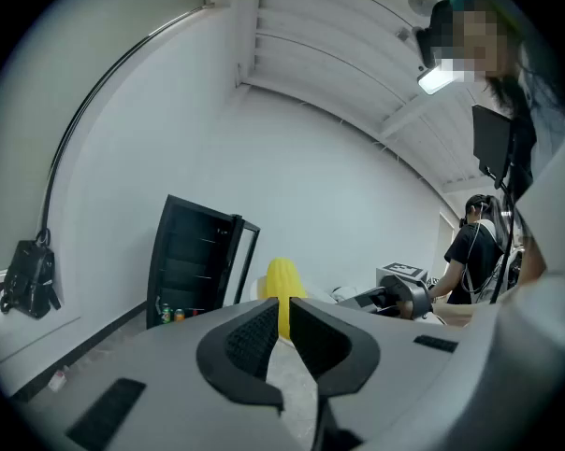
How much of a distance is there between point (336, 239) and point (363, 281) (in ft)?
2.26

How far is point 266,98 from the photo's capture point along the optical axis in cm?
146.3

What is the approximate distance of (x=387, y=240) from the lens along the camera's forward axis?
5.408 feet

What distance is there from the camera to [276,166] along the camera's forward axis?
56.18 inches

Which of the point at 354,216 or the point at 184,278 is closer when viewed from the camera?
the point at 184,278

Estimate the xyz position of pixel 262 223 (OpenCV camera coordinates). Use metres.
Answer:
(-0.198, -0.018, 1.378)

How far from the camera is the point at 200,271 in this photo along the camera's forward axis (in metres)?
0.90

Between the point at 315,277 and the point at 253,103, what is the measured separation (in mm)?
2222

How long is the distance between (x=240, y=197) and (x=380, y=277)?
4.415ft

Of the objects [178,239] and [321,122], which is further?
[321,122]

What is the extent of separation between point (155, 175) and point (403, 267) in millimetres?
1332

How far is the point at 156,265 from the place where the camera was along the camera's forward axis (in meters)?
0.54

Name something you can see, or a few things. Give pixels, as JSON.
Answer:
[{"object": "corn", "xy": [283, 279]}]

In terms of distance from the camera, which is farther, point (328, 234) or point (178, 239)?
point (328, 234)

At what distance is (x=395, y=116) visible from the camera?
1252mm

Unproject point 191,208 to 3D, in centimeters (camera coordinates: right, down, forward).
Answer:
(-45.2, -8.5, 63.1)

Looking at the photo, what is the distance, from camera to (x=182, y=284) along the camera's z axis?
83.4 cm

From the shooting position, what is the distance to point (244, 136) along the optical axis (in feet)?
4.54
